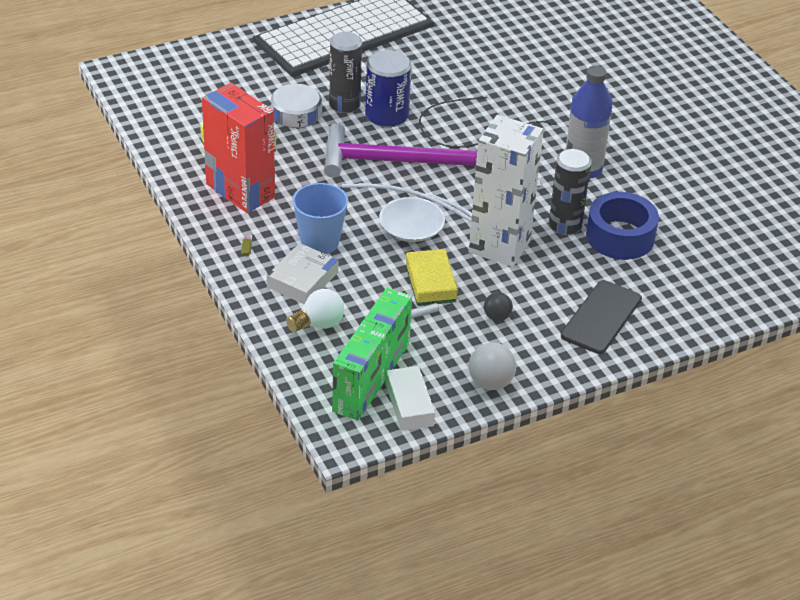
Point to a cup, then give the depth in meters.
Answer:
(320,215), 2.626 meters

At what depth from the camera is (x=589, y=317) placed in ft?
8.229

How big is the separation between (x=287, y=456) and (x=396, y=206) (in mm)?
722

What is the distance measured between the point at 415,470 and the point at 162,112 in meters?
0.833

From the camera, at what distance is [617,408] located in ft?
10.915

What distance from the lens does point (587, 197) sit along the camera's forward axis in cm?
272.9

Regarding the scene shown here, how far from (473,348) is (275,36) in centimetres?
82.7

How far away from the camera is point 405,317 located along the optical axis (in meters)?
2.402

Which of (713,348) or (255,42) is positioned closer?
(713,348)

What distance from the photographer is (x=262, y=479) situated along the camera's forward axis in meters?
3.157

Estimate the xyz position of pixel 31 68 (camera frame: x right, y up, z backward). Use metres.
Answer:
(-0.883, 0.555, -4.089)

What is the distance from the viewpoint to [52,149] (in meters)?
3.861

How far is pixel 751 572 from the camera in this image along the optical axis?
9.972 ft

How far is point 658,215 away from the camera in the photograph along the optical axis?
8.616 ft

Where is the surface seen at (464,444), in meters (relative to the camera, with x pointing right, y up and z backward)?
(0.089, -0.200, -2.357)

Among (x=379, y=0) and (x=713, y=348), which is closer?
(x=713, y=348)

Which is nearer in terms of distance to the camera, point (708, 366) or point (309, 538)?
point (309, 538)

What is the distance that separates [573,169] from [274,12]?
6.264 ft
